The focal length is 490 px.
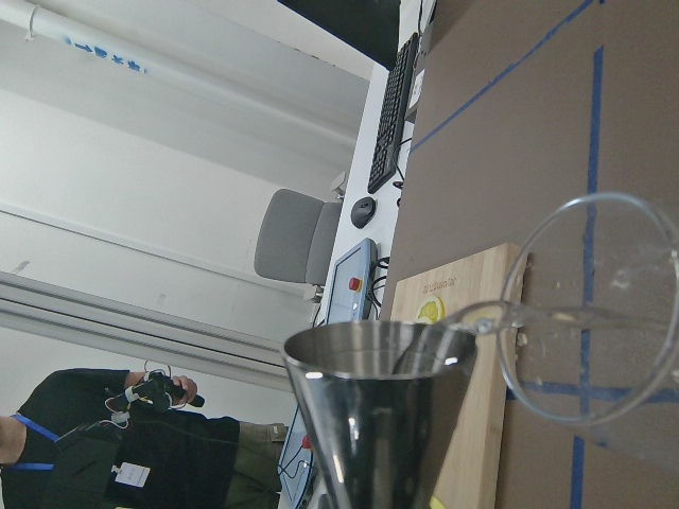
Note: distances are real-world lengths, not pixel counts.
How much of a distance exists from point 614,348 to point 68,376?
1687mm

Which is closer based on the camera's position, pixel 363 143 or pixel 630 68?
pixel 630 68

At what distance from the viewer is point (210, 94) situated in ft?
8.39

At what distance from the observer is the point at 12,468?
1.44 metres

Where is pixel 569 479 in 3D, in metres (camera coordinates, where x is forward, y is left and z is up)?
(0.355, -0.165, -0.161)

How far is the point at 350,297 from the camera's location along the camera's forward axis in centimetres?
114.6

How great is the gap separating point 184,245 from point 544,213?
2.38 metres

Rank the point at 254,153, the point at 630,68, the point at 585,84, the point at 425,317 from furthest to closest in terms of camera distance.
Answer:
the point at 254,153
the point at 425,317
the point at 585,84
the point at 630,68

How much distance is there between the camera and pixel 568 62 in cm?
50.1

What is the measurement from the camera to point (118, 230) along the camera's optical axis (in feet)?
8.29

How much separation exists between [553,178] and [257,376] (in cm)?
43.3

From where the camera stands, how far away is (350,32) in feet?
3.10

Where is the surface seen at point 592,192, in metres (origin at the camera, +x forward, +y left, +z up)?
(0.417, -0.213, 0.055)

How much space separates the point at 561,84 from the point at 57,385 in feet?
5.47

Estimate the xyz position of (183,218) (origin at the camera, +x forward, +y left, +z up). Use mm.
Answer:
(2651, 843, 207)

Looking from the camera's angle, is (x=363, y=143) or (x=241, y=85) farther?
(x=241, y=85)

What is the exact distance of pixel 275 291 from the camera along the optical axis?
2.73m

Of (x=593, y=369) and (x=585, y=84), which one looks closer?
(x=593, y=369)

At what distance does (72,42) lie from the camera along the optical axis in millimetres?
2373

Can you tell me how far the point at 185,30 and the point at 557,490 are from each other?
256.2 centimetres

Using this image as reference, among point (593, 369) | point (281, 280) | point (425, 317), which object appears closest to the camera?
point (593, 369)

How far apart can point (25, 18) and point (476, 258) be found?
2662 millimetres

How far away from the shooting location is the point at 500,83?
0.62 m
